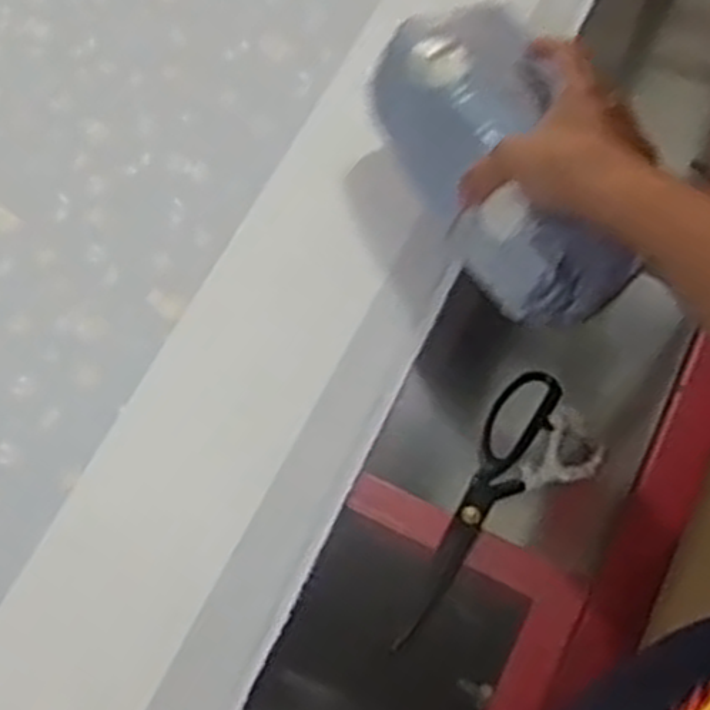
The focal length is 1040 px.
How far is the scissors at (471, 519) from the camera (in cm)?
71.7
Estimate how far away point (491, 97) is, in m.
0.678
